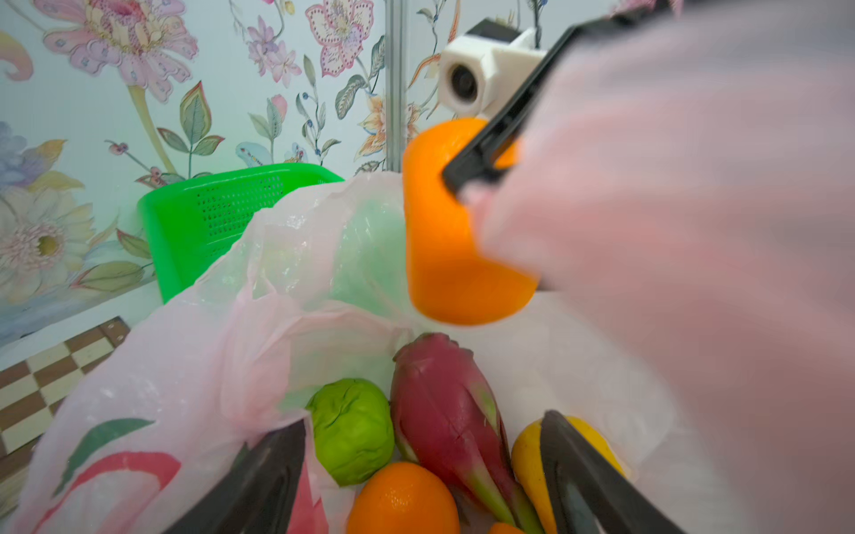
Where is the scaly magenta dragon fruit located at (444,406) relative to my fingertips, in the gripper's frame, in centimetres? Right: 1.7 centimeters, down: 9.6 centimeters, forward: 8.6 centimeters.
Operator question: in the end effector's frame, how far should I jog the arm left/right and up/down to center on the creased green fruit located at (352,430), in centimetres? Left: 4.7 centimeters, down: 10.3 centimeters.
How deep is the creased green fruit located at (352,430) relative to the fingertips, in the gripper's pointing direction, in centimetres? Roughly 7.5 centimeters.
